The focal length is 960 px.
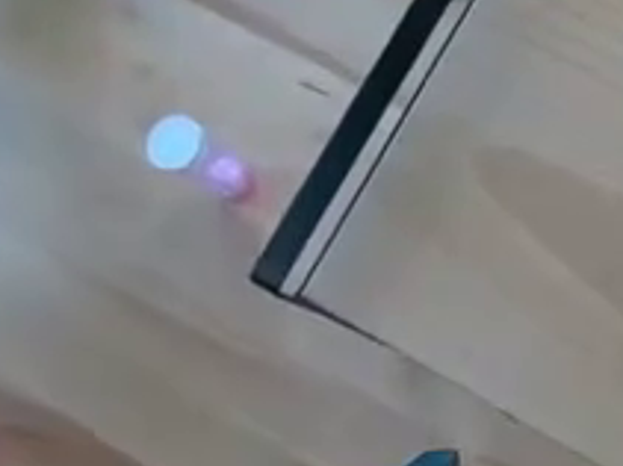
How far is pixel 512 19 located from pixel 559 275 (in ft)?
0.307

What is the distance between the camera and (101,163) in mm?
565

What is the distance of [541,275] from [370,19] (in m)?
0.258

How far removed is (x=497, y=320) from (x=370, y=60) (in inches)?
9.66

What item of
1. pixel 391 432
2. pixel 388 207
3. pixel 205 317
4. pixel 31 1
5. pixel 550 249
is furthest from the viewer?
pixel 31 1

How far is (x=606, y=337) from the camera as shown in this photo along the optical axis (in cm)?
29.5

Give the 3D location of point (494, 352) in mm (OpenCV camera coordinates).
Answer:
(59, 39, 308)

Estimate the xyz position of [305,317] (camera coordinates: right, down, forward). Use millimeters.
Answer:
(-1, 43, 498)

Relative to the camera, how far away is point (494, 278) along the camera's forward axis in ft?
1.032

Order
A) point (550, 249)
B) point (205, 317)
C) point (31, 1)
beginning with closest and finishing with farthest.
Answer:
1. point (550, 249)
2. point (205, 317)
3. point (31, 1)

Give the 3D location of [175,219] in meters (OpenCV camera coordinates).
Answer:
(-0.068, -0.006, 0.540)

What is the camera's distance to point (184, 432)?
507mm

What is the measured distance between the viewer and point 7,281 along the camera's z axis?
567 mm

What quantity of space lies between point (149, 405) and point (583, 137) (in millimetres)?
291

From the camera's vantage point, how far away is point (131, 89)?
57.0 centimetres

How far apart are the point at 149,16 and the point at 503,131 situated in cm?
30.5

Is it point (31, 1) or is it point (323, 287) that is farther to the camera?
point (31, 1)

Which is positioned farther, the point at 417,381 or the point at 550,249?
the point at 417,381

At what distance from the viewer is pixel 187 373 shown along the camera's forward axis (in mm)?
514

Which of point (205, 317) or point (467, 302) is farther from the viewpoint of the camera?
point (205, 317)

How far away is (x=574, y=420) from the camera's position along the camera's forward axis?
292 mm

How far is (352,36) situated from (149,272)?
0.165 m

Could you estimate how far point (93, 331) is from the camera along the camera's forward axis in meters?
0.540
